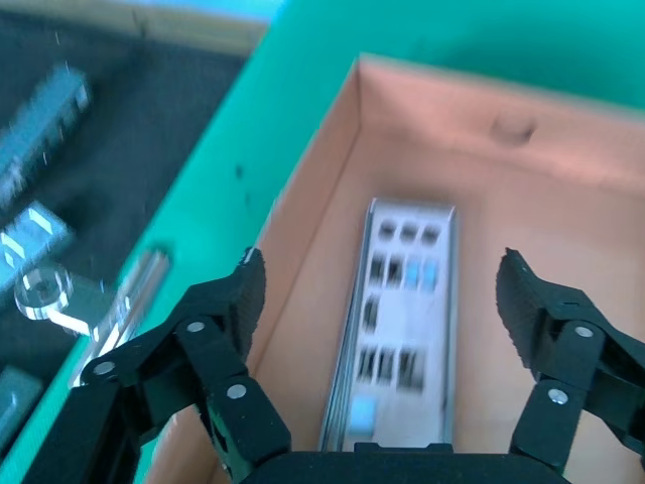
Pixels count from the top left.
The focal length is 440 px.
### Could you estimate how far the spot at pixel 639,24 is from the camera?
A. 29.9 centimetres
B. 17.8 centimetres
A

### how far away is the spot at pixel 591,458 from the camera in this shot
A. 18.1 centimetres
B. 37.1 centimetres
A

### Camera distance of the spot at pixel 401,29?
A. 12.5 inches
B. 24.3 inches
A

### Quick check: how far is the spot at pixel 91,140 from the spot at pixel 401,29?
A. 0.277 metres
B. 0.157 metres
A

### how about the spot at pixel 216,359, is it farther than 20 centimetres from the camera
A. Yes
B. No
B

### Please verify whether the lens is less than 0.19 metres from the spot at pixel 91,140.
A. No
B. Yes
A

